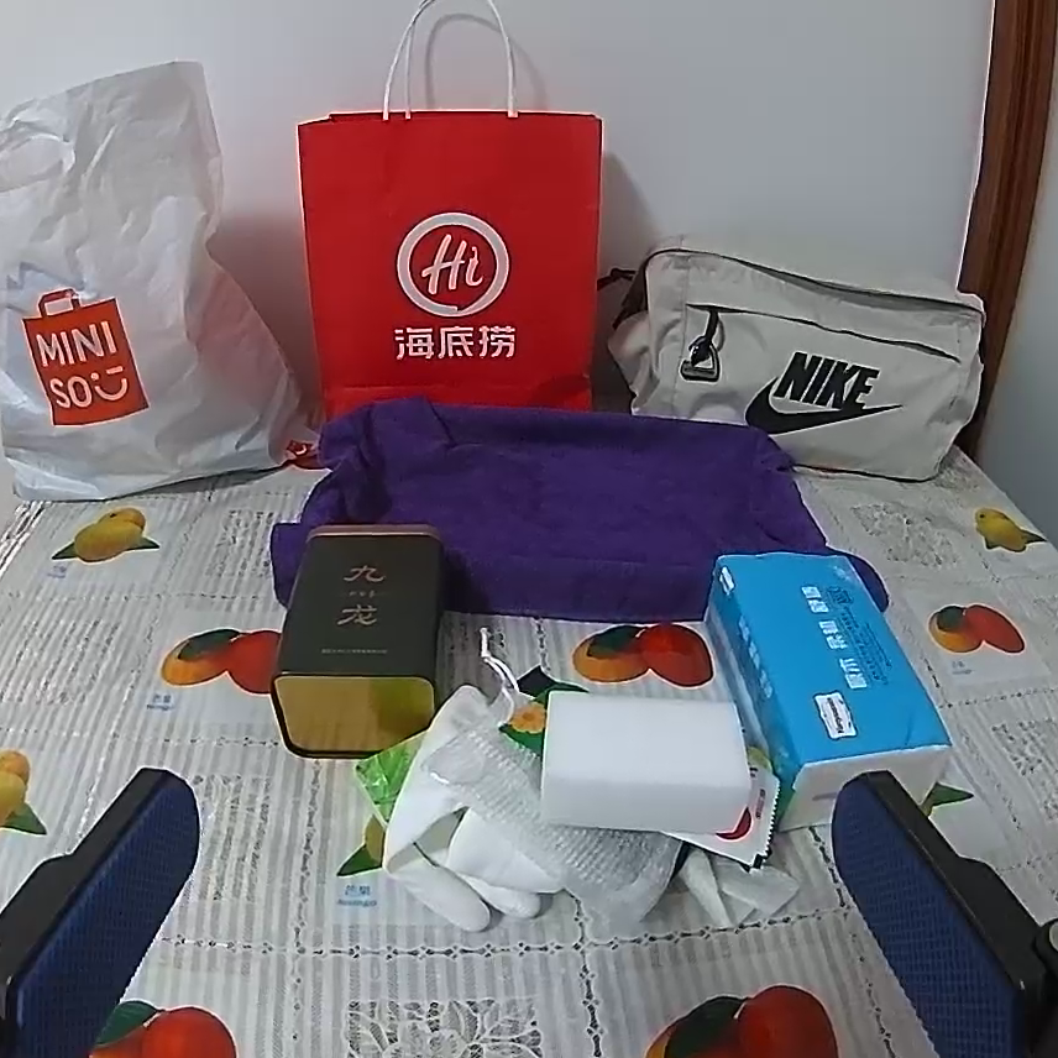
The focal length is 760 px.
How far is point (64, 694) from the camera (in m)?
0.39
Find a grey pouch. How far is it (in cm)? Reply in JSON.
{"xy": [804, 370], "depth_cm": 59.4}
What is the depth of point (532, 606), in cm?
46.4
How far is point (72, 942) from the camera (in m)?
0.07
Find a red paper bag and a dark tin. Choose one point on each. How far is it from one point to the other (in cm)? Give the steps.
Red paper bag: pixel (451, 258), depth ≈ 54.7 cm
Dark tin: pixel (361, 642), depth ≈ 35.7 cm
Offset in the image plane ≈ 27.0 cm
Depth offset = 54.7 - 35.7 = 19.0 cm
Distance = √(offset in the image plane² + depth offset²) = √(27.0² + 19.0²) = 33.0 cm
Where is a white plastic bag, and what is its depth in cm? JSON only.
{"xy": [99, 320], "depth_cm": 44.4}
